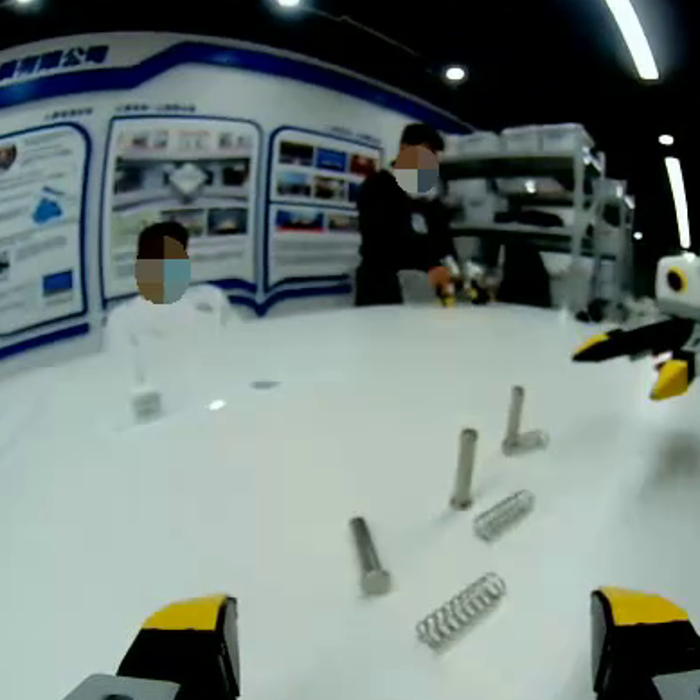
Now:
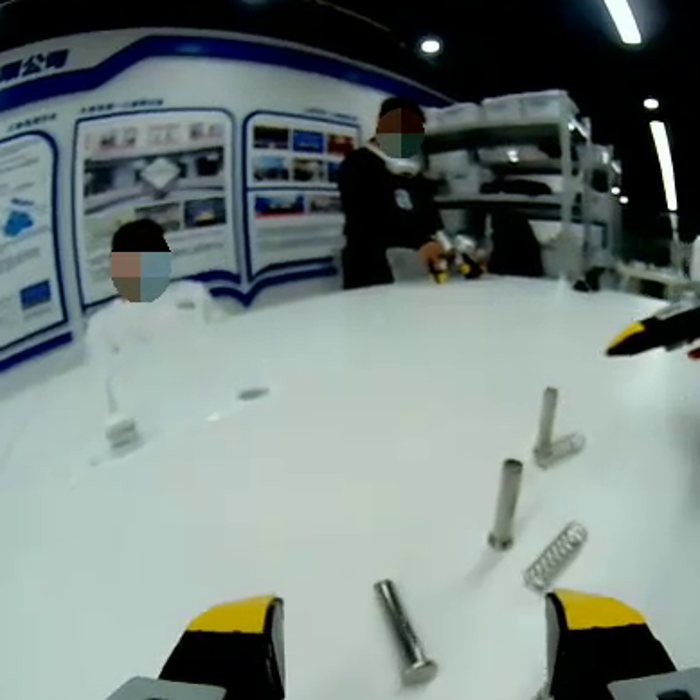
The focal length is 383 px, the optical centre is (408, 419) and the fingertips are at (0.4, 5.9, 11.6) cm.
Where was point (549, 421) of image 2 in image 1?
[516, 416]
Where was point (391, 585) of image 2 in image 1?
[362, 521]
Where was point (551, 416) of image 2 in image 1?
[518, 411]
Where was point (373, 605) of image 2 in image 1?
[347, 535]
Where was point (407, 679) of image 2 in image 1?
[367, 587]
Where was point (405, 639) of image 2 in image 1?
[368, 557]
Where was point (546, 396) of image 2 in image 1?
[513, 394]
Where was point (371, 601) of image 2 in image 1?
[346, 532]
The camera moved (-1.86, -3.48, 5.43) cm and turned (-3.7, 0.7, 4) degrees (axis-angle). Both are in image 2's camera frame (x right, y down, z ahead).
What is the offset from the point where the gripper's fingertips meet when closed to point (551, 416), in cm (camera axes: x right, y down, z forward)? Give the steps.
Match in image 1: (518, 411)
Lens distortion: too large to triangulate
Estimated depth ≈ 28.9 cm
Right of the camera ≈ 11.3 cm
Down from the camera ≈ -0.3 cm
Offset = (right, down, depth) - fingertips = (11.3, -0.3, 28.9) - (0.4, 5.9, 11.6) = (10.9, -6.2, 17.3) cm
Between the fingers? no
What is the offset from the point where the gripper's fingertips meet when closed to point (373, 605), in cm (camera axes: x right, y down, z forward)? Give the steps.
Match in image 1: (347, 535)
Lens distortion: too large to triangulate
Estimated depth ≈ 18.2 cm
Right of the camera ≈ -1.8 cm
Down from the camera ≈ 9.7 cm
Offset = (right, down, depth) - fingertips = (-1.8, 9.7, 18.2) - (0.4, 5.9, 11.6) = (-2.2, 3.8, 6.6) cm
Between the fingers? no
